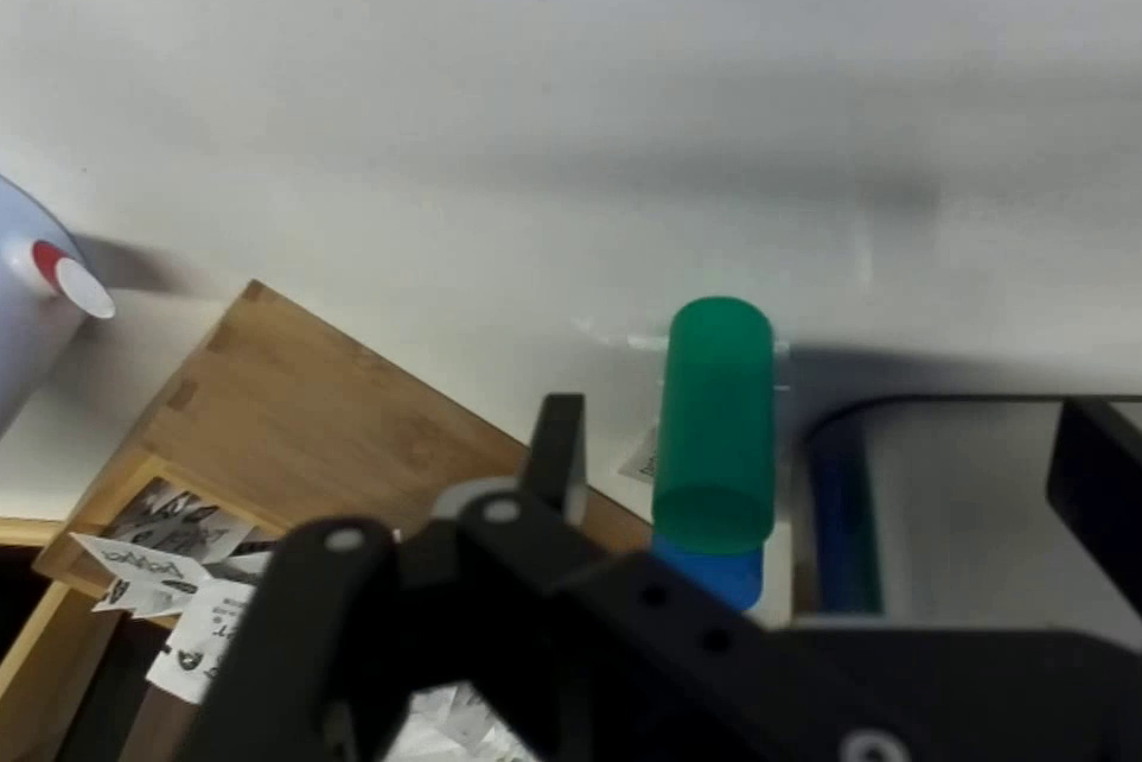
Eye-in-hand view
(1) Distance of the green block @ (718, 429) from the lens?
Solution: 21.2cm.
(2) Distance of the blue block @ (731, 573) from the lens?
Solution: 22.2cm.
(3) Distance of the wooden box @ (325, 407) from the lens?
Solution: 24.0cm.
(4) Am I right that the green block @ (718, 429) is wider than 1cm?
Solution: Yes.
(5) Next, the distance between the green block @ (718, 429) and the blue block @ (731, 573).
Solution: 4.0cm.
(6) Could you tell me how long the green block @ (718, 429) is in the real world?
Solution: 6.6cm.
